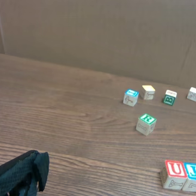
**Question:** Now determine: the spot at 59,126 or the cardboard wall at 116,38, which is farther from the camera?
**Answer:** The cardboard wall at 116,38

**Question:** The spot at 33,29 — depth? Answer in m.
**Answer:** 0.633 metres

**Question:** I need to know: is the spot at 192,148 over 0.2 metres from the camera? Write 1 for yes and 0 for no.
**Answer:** 1

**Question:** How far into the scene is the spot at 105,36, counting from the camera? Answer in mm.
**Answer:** 575 millimetres

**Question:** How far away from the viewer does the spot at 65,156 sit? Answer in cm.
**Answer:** 30.7 centimetres

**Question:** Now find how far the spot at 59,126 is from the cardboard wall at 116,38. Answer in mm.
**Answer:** 348 millimetres

